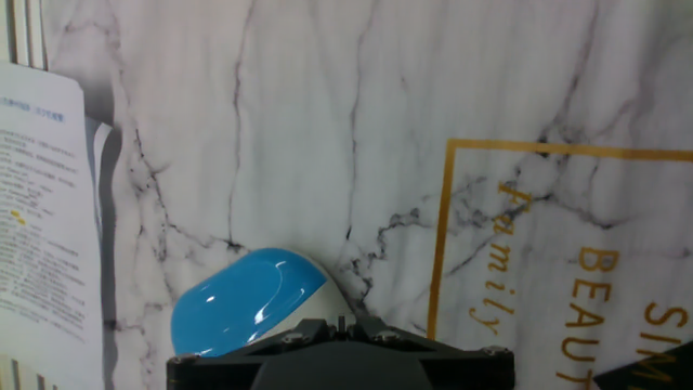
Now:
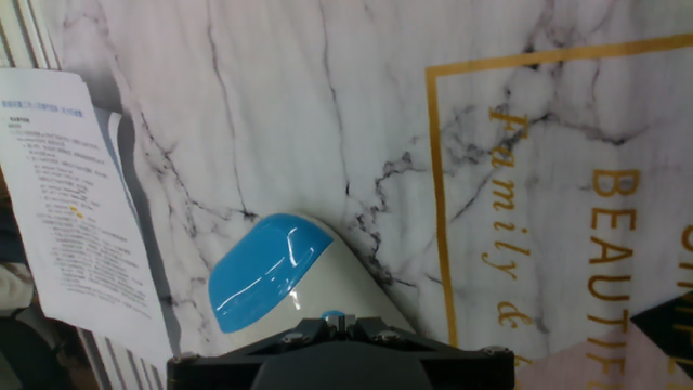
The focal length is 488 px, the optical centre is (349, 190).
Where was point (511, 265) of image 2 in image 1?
[495, 322]
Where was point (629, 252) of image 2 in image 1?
[601, 320]
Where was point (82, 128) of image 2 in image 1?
[58, 132]
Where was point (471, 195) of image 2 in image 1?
[469, 255]
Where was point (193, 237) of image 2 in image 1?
[161, 261]
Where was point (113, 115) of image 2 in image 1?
[102, 126]
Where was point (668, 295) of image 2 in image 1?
[628, 359]
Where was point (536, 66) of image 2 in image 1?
[546, 154]
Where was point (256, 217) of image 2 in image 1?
[241, 248]
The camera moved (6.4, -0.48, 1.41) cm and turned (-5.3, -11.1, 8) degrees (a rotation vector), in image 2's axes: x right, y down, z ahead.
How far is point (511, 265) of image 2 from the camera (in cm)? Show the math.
Same point in image 1: (495, 322)
Lens distortion: small
Corrected for the turn = (495, 322) rotated by (5.3, 11.1, -8) degrees = (617, 254)
Parallax in x = 617 - 511 = 106 px
Pixels from centre = 617 - 349 = 268 px
Depth = (focal length * move right - pixels from centre * move ahead) / parallax = (488 * 6.4 - 268 * 1.41) / 106 = (3123.2 - 377.88) / 106 = 2745.32 / 106 = 25.9 cm
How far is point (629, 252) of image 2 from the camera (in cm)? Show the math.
Same point in image 1: (601, 320)
Lens distortion: small
Corrected for the turn = (601, 320) rotated by (5.3, 11.1, -8) degrees = (745, 240)
Parallax in x = 745 - 629 = 116 px
Pixels from centre = 745 - 349 = 396 px
Depth = (focal length * move right - pixels from centre * move ahead) / parallax = (488 * 6.4 - 396 * 1.41) / 116 = (3123.2 - 558.36) / 116 = 2564.84 / 116 = 22.1 cm
